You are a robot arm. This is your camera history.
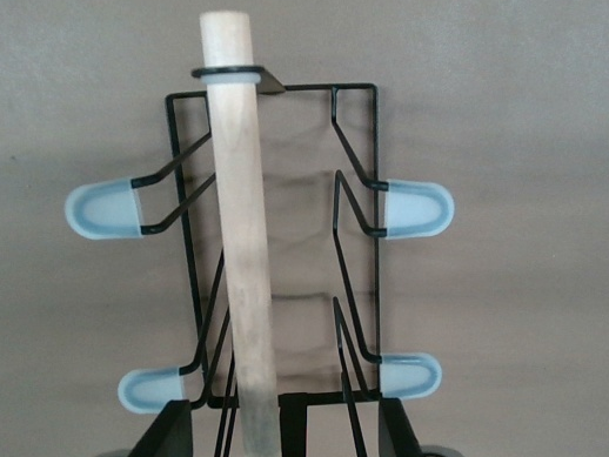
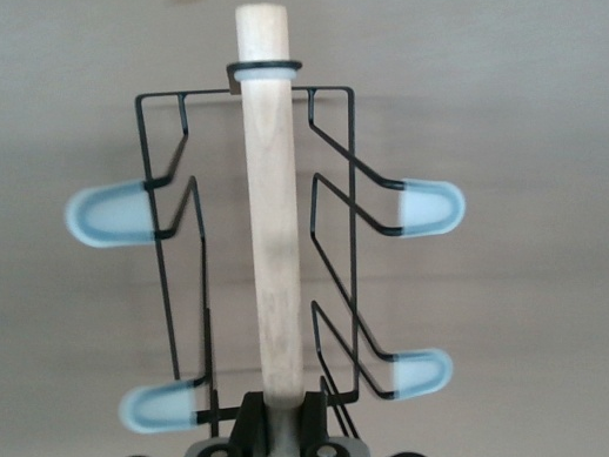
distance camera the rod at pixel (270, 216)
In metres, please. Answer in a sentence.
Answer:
The distance between the lens and the rod at pixel (270, 216) is 0.129 m.
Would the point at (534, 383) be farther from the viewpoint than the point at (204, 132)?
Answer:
yep
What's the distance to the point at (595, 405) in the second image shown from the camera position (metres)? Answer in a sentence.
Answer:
The distance from the camera to the point at (595, 405) in the second image shown comes out to 0.427 m.
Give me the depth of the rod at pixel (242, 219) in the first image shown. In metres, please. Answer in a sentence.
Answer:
The camera sees the rod at pixel (242, 219) in the first image shown at a depth of 0.131 m.
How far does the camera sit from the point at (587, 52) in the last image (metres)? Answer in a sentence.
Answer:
Seen from the camera, the point at (587, 52) in the last image lies at a depth of 0.338 m.
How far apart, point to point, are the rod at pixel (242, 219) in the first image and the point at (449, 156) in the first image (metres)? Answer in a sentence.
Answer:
The distance of the rod at pixel (242, 219) in the first image from the point at (449, 156) in the first image is about 0.209 m.
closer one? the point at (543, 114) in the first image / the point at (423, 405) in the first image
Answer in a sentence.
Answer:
Comparing the point at (543, 114) in the first image and the point at (423, 405) in the first image, the smaller distance from the camera belongs to the point at (543, 114) in the first image.
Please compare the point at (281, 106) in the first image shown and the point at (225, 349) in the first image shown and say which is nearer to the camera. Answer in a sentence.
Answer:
Checking the point at (281, 106) in the first image shown against the point at (225, 349) in the first image shown, the one with less depth is the point at (281, 106) in the first image shown.
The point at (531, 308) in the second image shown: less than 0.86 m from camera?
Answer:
yep
